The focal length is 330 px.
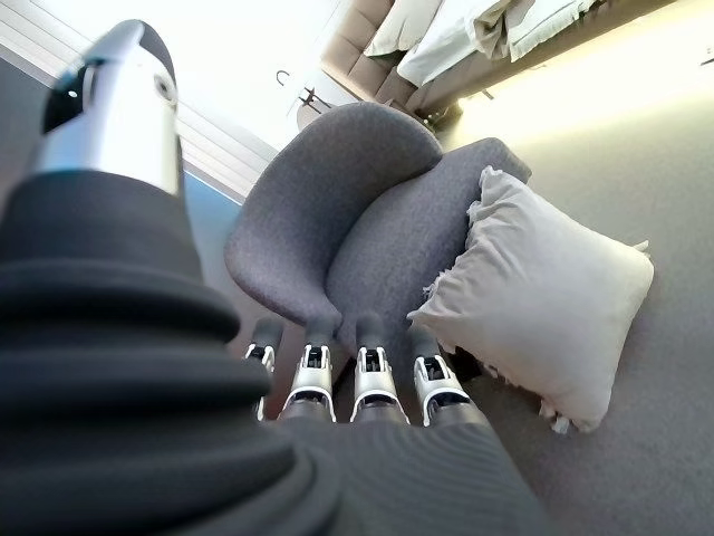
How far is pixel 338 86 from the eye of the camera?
6.892ft

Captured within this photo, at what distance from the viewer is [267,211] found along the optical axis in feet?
3.892

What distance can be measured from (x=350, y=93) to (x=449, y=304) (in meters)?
1.895

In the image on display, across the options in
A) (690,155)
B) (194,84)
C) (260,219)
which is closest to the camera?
(690,155)

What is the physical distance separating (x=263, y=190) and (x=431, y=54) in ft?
4.845

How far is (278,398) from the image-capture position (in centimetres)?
150.7

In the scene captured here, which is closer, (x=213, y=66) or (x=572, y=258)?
(x=572, y=258)

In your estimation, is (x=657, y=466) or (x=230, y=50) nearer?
(x=657, y=466)

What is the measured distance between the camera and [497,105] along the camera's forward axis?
1619 mm

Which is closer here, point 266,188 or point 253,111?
point 266,188

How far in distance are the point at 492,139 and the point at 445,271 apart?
0.342 m

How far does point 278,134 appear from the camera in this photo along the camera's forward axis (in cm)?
208.9

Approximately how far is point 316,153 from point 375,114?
0.867 ft

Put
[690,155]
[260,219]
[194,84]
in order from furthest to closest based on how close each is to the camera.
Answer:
1. [194,84]
2. [260,219]
3. [690,155]

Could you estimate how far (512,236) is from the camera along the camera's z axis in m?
0.637

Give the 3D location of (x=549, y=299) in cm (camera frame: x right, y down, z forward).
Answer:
(40.9, 5.0, 61.2)

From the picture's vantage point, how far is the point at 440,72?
2.013 m

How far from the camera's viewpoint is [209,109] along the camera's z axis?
1939 mm

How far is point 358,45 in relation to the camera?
2.070 metres

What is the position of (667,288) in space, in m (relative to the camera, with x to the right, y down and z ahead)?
(0.687, 0.032, 0.658)

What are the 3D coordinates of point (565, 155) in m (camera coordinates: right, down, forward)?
(0.782, -0.385, 1.088)

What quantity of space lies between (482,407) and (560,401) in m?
0.211

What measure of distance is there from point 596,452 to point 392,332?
439 mm
